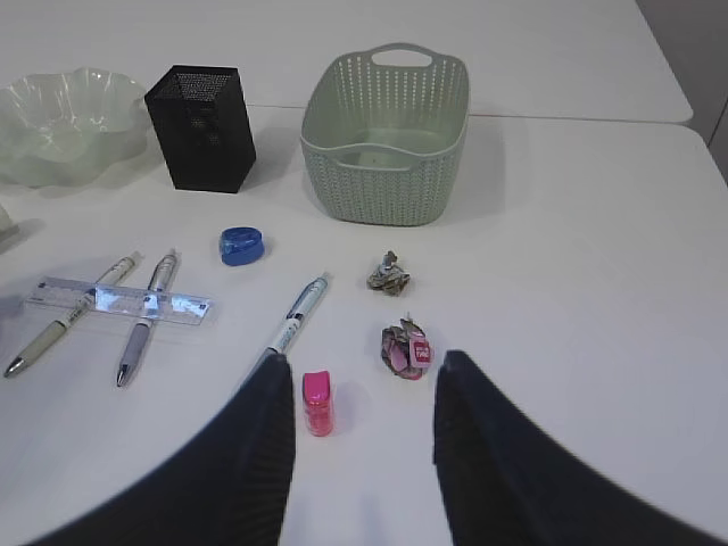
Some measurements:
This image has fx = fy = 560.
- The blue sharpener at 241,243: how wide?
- Around 0.039 metres.
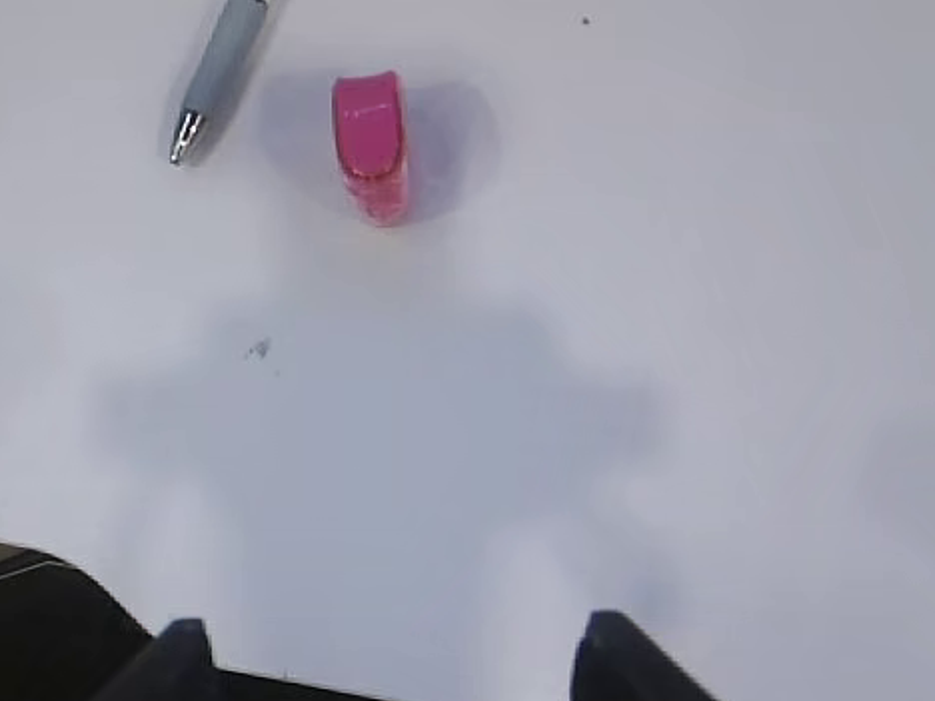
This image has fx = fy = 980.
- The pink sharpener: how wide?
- Around 0.018 metres.
